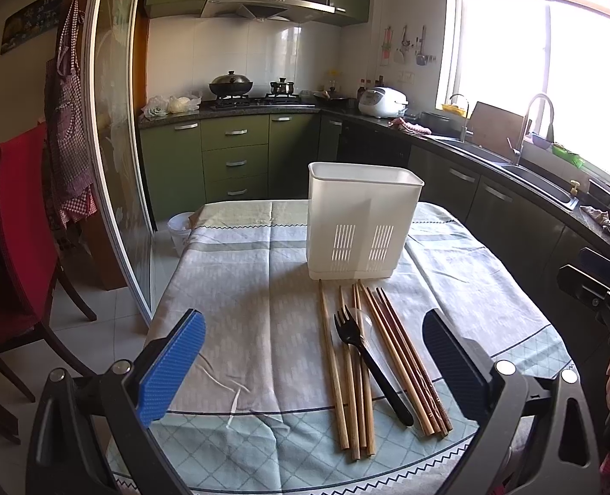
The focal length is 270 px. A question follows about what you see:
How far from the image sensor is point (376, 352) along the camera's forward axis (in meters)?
0.28

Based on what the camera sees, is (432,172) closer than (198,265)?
No

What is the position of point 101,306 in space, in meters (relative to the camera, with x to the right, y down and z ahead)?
(-1.109, 0.328, 1.105)

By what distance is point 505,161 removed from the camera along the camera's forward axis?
1.00 metres

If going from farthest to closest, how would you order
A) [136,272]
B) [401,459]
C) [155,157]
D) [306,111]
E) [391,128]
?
[306,111] → [155,157] → [391,128] → [136,272] → [401,459]

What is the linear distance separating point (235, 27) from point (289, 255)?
7.074 ft

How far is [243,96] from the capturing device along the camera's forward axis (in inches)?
68.53

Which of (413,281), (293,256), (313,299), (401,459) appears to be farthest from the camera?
(293,256)

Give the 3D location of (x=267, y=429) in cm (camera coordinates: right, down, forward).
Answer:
(-3.6, 17.2, 20.5)

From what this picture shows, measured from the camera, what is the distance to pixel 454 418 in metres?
0.21

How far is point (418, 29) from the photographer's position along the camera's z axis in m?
1.29

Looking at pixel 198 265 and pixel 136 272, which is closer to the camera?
pixel 198 265

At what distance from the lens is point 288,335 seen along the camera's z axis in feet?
0.99

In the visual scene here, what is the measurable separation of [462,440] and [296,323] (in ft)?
0.80

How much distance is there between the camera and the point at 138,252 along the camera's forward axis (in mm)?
1104

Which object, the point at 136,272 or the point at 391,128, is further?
the point at 391,128

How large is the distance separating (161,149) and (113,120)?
617 mm

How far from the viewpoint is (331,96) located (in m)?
1.81

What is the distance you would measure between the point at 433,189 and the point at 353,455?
114.7 centimetres

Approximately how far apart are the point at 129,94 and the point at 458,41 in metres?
2.11

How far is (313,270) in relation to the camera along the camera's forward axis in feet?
1.23

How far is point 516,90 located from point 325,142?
1.39m

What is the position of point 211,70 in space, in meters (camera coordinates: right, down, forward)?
(-0.761, -1.398, 1.662)
